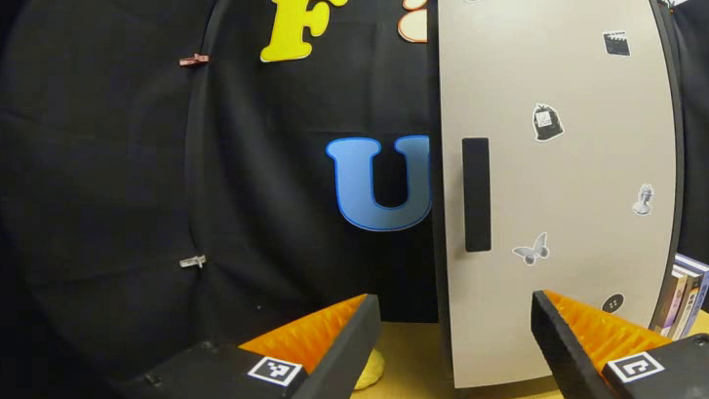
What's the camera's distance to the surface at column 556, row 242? ~307mm
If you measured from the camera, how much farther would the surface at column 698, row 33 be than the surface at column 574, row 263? ~174mm
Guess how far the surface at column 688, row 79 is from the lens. ~593mm
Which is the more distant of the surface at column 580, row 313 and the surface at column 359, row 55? the surface at column 359, row 55
